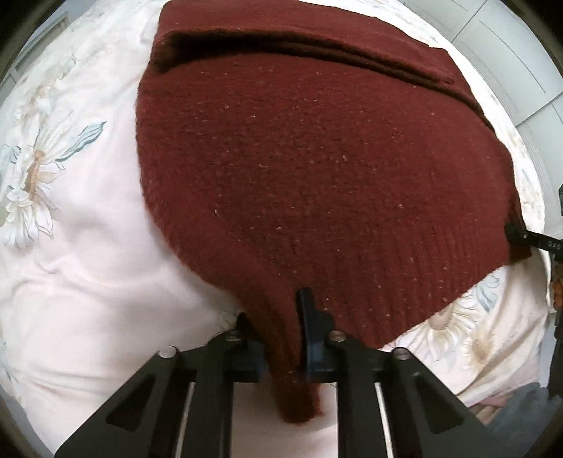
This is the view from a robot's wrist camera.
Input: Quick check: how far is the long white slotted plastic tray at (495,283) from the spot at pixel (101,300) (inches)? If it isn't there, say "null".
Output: null
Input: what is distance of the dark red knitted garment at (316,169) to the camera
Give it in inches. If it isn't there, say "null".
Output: 4.6
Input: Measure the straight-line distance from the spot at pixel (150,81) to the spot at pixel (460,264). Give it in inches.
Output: 11.2
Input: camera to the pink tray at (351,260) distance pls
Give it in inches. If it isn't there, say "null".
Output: null
